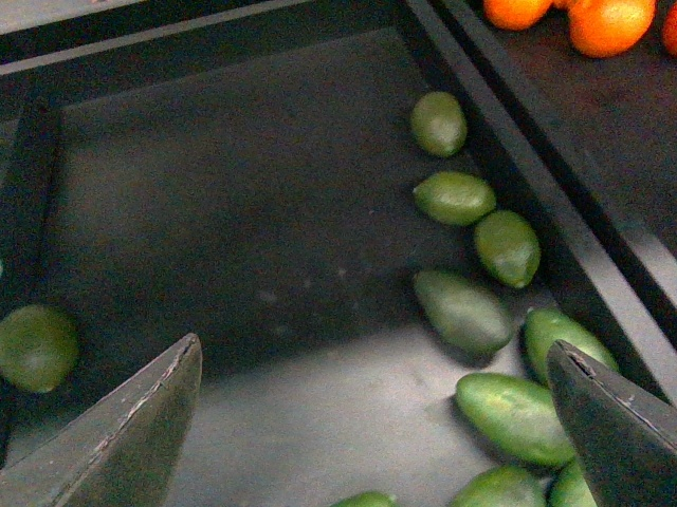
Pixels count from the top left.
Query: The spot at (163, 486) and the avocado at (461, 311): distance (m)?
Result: 0.298m
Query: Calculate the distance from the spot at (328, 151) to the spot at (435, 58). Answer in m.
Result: 0.184m
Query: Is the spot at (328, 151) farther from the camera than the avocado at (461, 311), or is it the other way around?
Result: the spot at (328, 151)
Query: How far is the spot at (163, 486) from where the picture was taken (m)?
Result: 0.084m
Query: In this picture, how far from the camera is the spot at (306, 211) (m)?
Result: 0.510m
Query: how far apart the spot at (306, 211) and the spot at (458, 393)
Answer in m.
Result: 0.278m
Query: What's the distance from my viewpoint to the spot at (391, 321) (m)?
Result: 0.412m
